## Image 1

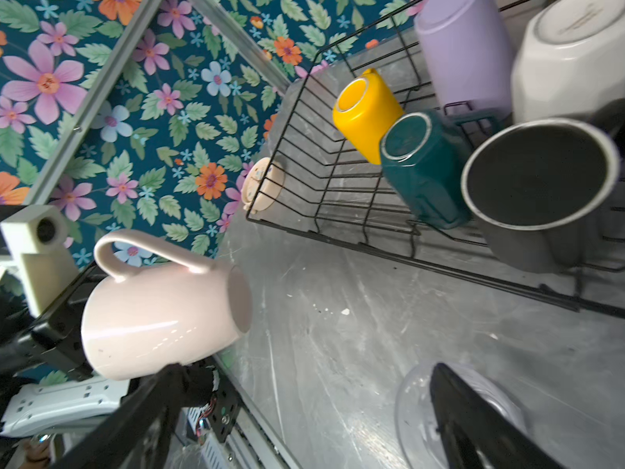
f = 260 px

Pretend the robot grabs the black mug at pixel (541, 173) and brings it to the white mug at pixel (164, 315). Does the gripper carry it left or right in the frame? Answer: Left.
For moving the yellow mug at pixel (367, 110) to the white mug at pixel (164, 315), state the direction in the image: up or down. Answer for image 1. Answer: Down.
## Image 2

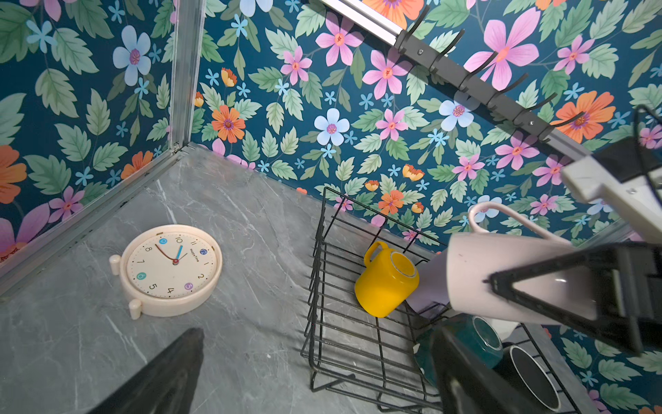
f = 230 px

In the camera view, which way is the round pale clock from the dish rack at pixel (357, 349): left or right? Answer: Left.
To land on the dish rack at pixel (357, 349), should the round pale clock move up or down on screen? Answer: Down.
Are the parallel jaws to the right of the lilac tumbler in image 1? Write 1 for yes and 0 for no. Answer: 0
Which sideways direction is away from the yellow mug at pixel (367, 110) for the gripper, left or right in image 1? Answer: Left.
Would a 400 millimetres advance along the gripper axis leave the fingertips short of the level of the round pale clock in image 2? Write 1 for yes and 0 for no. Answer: 0
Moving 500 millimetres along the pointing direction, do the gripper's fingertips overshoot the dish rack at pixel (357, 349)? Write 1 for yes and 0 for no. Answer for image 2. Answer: 1
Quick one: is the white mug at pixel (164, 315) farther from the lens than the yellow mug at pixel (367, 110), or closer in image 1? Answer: Closer.
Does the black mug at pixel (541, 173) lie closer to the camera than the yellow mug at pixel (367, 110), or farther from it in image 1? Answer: Closer.
